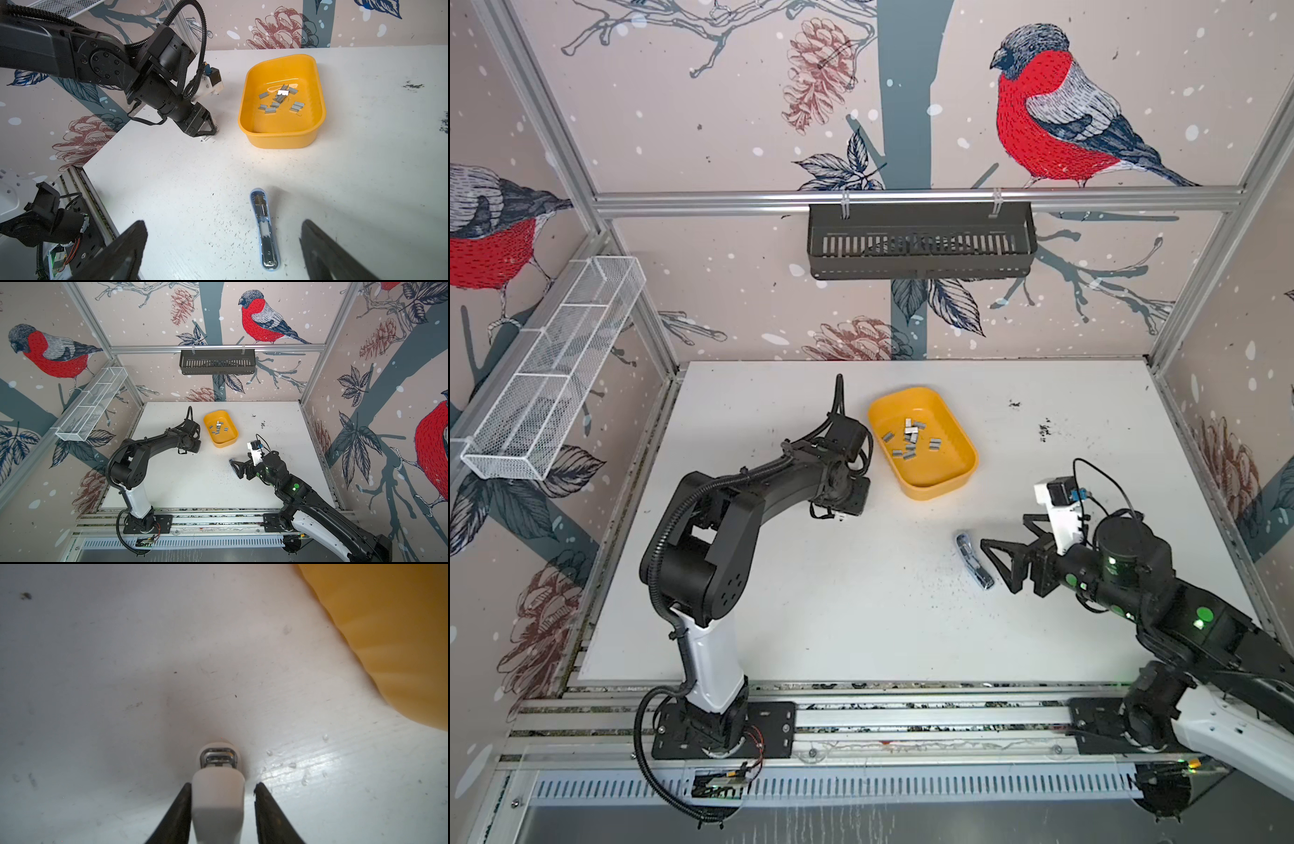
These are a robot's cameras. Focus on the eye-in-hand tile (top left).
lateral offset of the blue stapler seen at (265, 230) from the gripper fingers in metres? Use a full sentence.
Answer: Relative to the jaws, the side-to-side position of the blue stapler seen at (265, 230) is 0.072 metres right.
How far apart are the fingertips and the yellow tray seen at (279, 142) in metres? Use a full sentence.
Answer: The yellow tray seen at (279, 142) is located 0.243 metres from the end effector's fingertips.
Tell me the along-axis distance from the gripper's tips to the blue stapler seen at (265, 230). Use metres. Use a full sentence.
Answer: The fingertips would come level with the blue stapler seen at (265, 230) after a forward move of 0.105 metres.
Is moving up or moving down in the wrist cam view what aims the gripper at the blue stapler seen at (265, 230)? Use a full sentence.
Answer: Aiming the end effector at the blue stapler seen at (265, 230) requires, in the camera image, a move down.
